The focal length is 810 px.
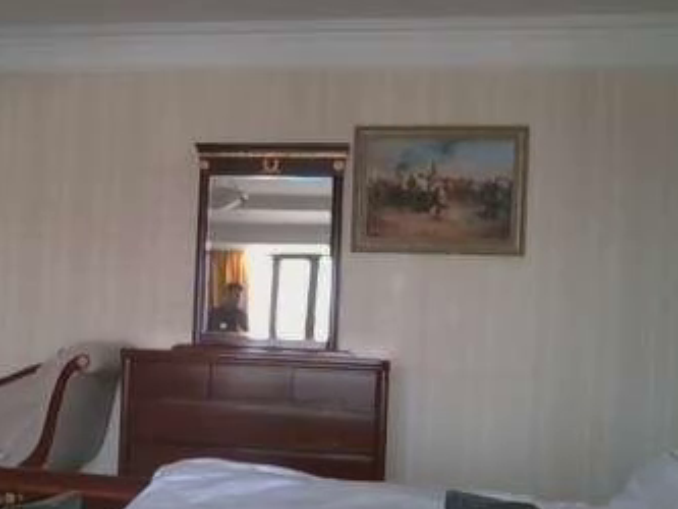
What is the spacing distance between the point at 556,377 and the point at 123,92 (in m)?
2.397

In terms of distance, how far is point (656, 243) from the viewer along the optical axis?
371.5 cm

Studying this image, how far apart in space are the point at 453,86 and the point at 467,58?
0.467 ft

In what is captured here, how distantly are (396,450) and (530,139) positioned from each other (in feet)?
4.967

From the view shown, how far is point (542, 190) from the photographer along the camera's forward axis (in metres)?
3.752

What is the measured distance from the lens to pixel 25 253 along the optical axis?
3.754 meters

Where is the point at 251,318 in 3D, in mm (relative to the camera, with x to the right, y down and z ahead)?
(-406, 295, 3677)

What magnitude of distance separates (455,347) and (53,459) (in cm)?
181.1

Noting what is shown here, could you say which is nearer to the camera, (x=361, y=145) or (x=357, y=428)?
(x=357, y=428)

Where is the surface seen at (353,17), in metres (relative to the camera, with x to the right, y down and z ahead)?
(0.052, -1.065, 3.763)

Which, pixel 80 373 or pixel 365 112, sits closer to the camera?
pixel 80 373

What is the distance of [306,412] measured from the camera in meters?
3.236

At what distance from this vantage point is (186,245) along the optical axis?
3.749 meters

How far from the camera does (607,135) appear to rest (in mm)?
3772

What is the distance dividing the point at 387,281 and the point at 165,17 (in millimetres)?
1594

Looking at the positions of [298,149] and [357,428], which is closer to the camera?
[357,428]

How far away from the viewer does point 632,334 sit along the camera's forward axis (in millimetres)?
3672

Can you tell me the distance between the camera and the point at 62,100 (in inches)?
151.06

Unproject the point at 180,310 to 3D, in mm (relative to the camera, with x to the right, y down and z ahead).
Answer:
(-748, 262, 3716)

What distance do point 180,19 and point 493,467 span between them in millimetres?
2490

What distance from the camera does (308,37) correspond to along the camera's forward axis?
12.625 feet
